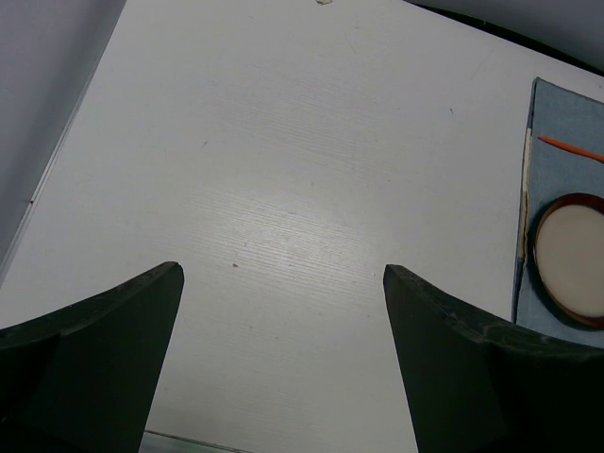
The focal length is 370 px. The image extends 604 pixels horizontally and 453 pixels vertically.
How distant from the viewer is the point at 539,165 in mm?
580

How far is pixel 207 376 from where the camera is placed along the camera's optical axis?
439 millimetres

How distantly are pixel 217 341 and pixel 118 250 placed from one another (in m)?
0.16

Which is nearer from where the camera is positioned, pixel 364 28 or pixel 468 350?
pixel 468 350

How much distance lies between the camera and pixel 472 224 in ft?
1.78

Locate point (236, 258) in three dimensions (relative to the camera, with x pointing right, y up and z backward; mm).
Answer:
(-75, -36, -473)

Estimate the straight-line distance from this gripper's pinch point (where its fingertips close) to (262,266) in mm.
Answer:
331

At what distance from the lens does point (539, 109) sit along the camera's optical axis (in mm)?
603

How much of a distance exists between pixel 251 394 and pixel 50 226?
0.32m

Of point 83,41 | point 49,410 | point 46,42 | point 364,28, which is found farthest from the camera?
point 364,28

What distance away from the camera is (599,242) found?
56.4cm

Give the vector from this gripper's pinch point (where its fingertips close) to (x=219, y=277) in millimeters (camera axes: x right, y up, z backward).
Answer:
(-89, -43, -315)

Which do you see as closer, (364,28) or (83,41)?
(83,41)

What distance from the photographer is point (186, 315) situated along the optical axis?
0.45 meters

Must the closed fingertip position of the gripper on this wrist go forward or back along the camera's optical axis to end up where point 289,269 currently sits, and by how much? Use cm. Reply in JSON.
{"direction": "forward", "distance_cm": 33.2}

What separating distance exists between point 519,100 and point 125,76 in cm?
60.9

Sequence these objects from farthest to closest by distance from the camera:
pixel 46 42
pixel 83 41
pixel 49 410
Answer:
pixel 83 41
pixel 46 42
pixel 49 410

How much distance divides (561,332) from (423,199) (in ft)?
0.90

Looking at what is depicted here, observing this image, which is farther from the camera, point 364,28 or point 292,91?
point 364,28

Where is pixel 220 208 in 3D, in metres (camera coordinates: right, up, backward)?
(-0.097, 0.029, -0.483)

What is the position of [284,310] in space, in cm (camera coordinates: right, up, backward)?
(-1.3, -10.1, -47.0)

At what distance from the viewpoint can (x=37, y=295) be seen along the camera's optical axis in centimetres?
42.6

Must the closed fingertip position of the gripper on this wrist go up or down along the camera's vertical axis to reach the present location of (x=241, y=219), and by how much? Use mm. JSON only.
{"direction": "up", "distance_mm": 31}

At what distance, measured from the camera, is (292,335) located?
0.47 meters

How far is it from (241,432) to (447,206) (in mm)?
411

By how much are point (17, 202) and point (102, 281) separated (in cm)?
14.3

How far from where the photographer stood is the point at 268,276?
1.560ft
